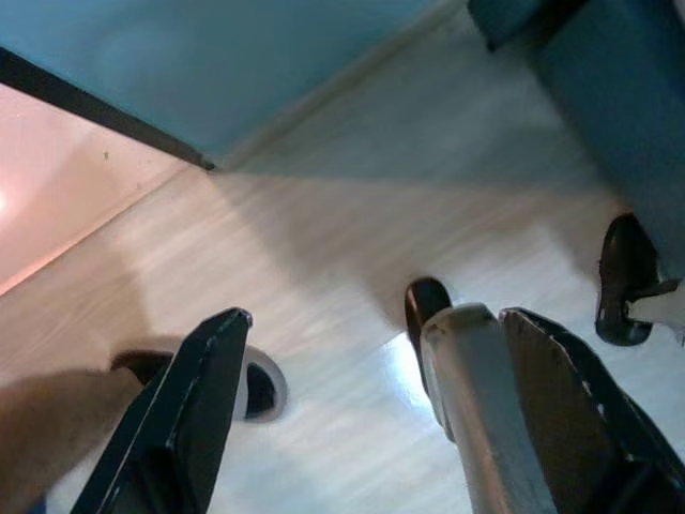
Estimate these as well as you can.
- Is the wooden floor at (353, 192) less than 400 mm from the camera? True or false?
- false
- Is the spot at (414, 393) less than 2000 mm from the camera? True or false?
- true
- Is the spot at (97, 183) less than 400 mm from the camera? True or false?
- false
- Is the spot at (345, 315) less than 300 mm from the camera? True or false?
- false
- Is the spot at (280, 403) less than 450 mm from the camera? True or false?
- false
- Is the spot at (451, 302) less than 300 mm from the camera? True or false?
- false
